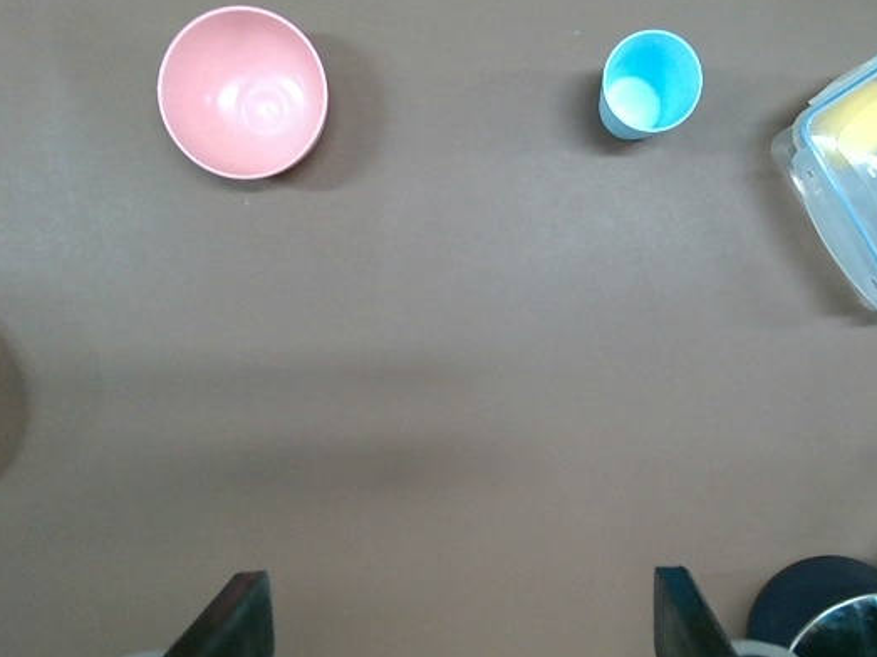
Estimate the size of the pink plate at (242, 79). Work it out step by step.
True size ≈ 13.2 cm
Edge pixels: (243, 7), (243, 178)
Apparent size = 178 - 7 = 171 px
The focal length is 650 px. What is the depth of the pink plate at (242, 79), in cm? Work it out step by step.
Depth = focal length × true size / apparent size = 650 × 13.2 / 171 = 50.2 cm
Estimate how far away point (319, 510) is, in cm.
60.0
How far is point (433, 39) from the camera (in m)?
0.560
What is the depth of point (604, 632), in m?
0.615
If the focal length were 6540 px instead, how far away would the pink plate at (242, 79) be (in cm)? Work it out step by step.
Depth = focal length × true size / apparent size = 6540 × 13.2 / 171 = 504.8 cm
